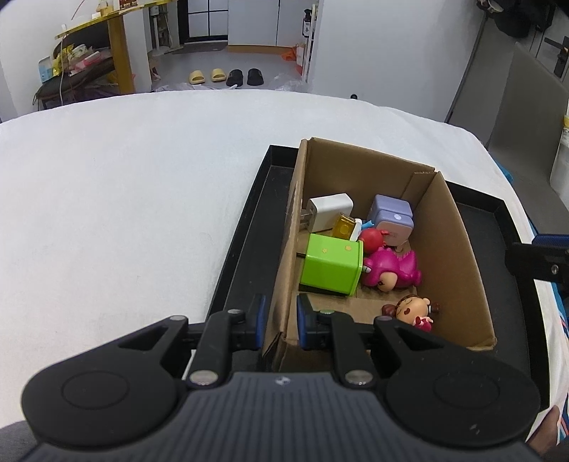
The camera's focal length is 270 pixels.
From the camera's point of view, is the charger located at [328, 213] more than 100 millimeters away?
Yes
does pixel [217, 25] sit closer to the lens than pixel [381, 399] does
No
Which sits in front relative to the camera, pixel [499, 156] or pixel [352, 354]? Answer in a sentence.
The closer one is pixel [352, 354].
